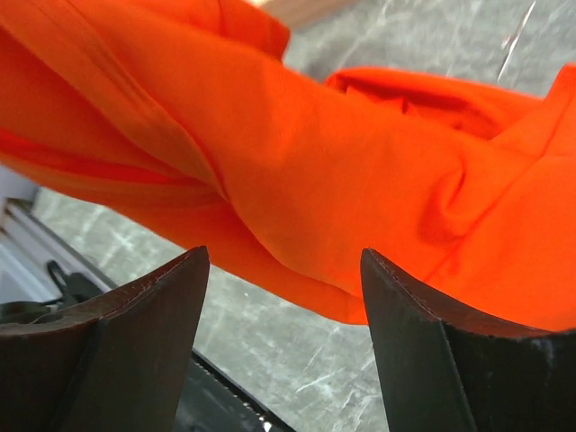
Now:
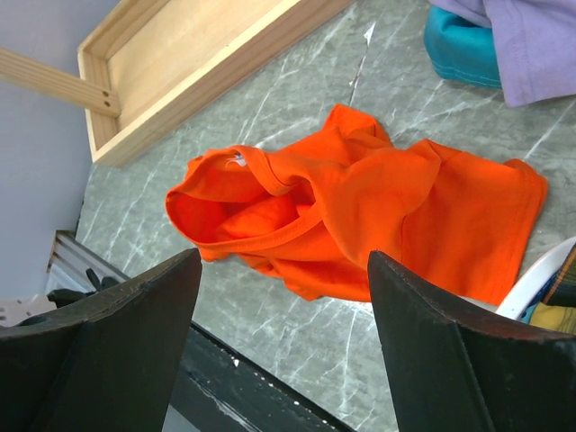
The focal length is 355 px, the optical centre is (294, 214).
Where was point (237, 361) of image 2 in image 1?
[268, 424]
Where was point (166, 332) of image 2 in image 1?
on the gripper
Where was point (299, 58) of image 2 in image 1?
[413, 0]
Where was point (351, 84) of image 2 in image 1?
[504, 45]
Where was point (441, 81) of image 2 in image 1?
out of view
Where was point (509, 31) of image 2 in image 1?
out of view
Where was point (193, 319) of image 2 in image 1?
[204, 353]
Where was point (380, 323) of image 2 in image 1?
on the gripper
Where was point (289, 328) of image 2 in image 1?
[360, 393]
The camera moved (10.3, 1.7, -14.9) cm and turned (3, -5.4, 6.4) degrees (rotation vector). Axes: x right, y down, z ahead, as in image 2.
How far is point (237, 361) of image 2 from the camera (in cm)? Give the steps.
Match in image 1: (268, 424)
Lens distortion: small
Corrected for the turn = (268, 424) rotated by (-3, 5.4, -6.4) degrees = (327, 450)
Shift in x = 327 - 237 = 90 px
Pixels from centre = 327 - 294 = 33 px
Depth = (focal length * move right - pixels from centre * move ahead) / shift = (355 * 10.3 - 33 * (-14.9)) / 90 = (3656.5 - (-491.7)) / 90 = 4148.2 / 90 = 46.1 cm
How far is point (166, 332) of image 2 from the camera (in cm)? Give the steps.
Match in image 1: it moves with the camera, so can't triangulate
Depth by eye ~ 11.2 cm
